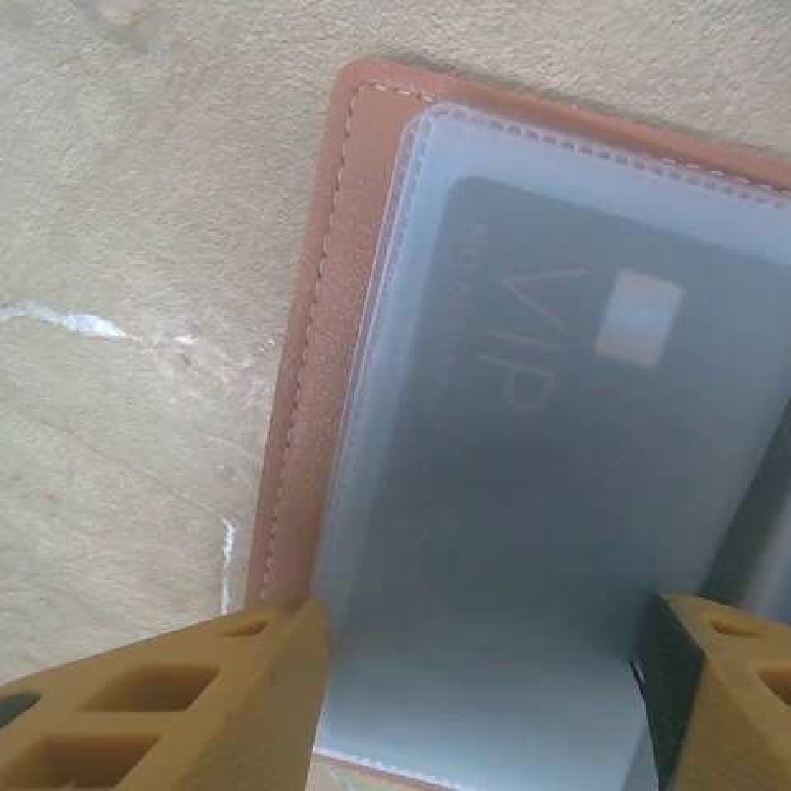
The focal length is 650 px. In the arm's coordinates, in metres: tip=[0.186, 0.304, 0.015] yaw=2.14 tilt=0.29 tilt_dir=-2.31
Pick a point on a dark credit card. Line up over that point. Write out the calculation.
Dark credit card: at (620, 445)
Where the gripper would land: (490, 613)
Error right in the picture ~ 0.018 m
Error up in the picture ~ 0.026 m
Picture right, in the arm's axes = (cos(yaw), sin(yaw)) = (cos(2.14), sin(2.14)) = (-0.539, 0.842)
Picture up, in the arm's axes = (-sin(yaw), cos(yaw)) = (-0.842, -0.539)
Move = error right * picture right + error up * picture up = 0.018 * (-0.539, 0.842) + 0.026 * (-0.842, -0.539) = (-0.032, 0.001) m
Goal = tip + move = (0.186, 0.304) + (-0.032, 0.001) = (0.154, 0.305) m
Length of the move = sqrt((-0.032)**2 + 0.001**2) = 0.032 m
Lined up to begin with (within 0.02 m)? 0.032 >= 0.02, so no
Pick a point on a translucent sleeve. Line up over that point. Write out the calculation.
Translucent sleeve: at (455, 182)
Where the gripper would land: (490, 613)
Error right in the picture ~ -0.004 m
Error up in the picture ~ 0.062 m
Picture right, in the arm's axes = (cos(yaw), sin(yaw)) = (cos(2.14), sin(2.14)) = (-0.539, 0.842)
Picture up, in the arm's axes = (-sin(yaw), cos(yaw)) = (-0.842, -0.539)
Move = error right * picture right + error up * picture up = -0.004 * (-0.539, 0.842) + 0.062 * (-0.842, -0.539) = (-0.050, -0.037) m
Goal = tip + move = (0.186, 0.304) + (-0.050, -0.037) = (0.136, 0.267) m
Length of the move = sqrt((-0.050)**2 + (-0.037)**2) = 0.062 m
Lined up to begin with (within 0.02 m)? 0.062 >= 0.02, so no
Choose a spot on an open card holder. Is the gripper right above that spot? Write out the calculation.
Open card holder: at (304, 330)
Where the gripper would land: (490, 613)
Error right in the picture ~ -0.027 m
Error up in the picture ~ 0.042 m
Picture right, in the arm's axes = (cos(yaw), sin(yaw)) = (cos(2.14), sin(2.14)) = (-0.539, 0.842)
Picture up, in the arm's axes = (-sin(yaw), cos(yaw)) = (-0.842, -0.539)
Move = error right * picture right + error up * picture up = -0.027 * (-0.539, 0.842) + 0.042 * (-0.842, -0.539) = (-0.021, -0.045) m
Goal = tip + move = (0.186, 0.304) + (-0.021, -0.045) = (0.165, 0.259) m
Length of the move = sqrt((-0.021)**2 + (-0.045)**2) = 0.050 m
Lined up (within 0.02 m)? 0.050 >= 0.02, so no
